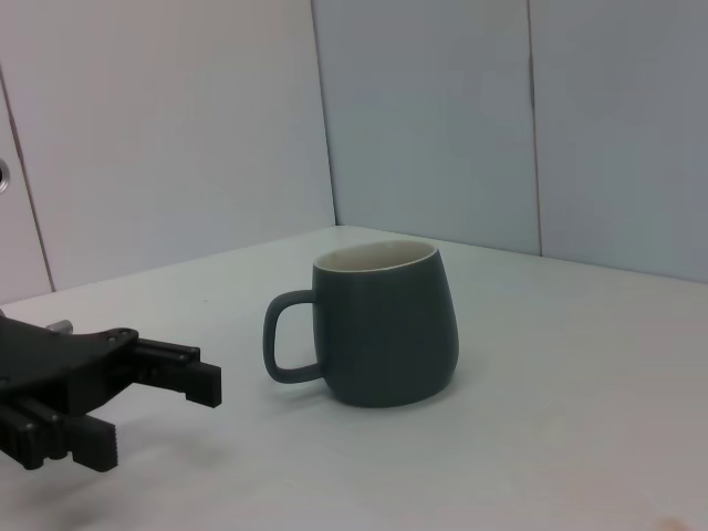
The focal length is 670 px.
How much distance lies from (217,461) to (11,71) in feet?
1.823

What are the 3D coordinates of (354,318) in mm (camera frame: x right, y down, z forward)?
(-4, 31, 408)

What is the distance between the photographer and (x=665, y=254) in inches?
22.95

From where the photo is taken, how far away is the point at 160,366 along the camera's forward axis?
388mm

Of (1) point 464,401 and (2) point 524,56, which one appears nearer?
(1) point 464,401

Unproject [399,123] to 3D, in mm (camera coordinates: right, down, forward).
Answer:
(47, -178, 828)

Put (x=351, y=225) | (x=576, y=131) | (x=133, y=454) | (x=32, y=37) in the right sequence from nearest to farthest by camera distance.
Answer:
1. (x=133, y=454)
2. (x=576, y=131)
3. (x=32, y=37)
4. (x=351, y=225)

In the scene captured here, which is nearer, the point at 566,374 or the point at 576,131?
the point at 566,374

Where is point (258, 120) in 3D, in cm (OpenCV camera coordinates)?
(-13.9, -19.8, 90.2)

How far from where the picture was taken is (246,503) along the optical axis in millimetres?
326

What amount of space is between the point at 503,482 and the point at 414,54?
57.2 cm

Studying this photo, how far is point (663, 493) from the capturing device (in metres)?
0.298

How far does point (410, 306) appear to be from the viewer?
16.02 inches

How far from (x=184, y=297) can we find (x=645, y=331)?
0.454m

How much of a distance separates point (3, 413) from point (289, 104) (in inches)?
26.88

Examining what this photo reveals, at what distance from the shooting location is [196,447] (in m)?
0.388

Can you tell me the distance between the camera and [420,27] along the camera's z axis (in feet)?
2.473

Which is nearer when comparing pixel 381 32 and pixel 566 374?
pixel 566 374

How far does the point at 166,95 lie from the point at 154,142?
5.8 cm

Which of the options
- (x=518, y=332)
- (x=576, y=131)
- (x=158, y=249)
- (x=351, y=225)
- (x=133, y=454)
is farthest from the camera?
(x=351, y=225)

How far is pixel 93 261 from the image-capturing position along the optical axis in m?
0.804

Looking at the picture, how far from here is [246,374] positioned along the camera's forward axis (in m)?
0.485

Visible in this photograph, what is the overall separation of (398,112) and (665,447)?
573mm
